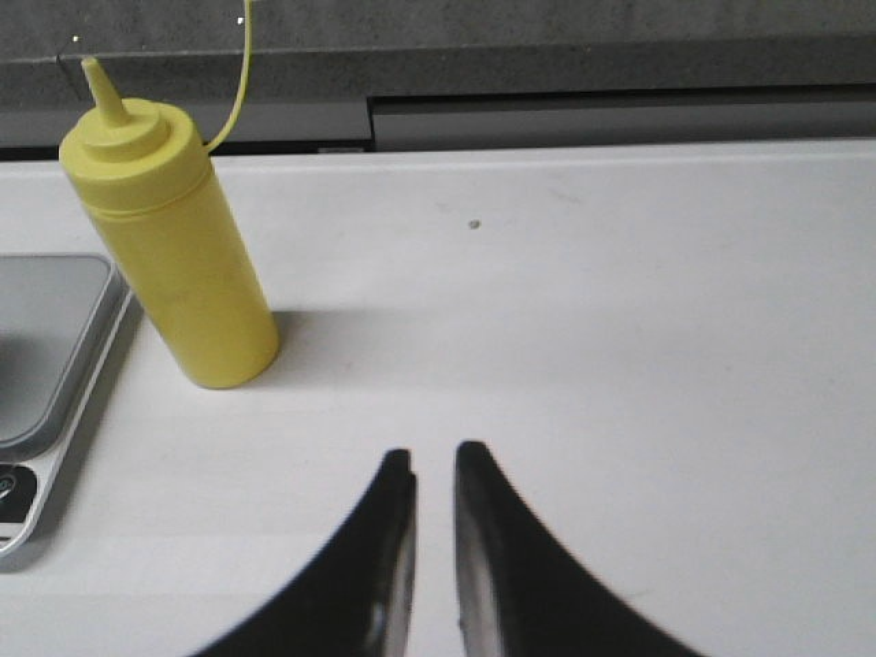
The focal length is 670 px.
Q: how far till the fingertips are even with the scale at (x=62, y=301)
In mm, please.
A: About 294 mm.
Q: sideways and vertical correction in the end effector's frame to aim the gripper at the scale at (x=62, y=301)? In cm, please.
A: Shift 23 cm left and 7 cm down.
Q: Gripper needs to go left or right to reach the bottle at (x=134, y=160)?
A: My answer: left.
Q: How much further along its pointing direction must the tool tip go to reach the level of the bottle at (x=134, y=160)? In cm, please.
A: About 20 cm, forward only.
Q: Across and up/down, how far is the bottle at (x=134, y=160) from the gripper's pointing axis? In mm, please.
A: It's 134 mm left and 29 mm up.
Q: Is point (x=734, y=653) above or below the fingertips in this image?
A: Point (x=734, y=653) appears below the fingertips in the image.
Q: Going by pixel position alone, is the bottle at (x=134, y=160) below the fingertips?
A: No.
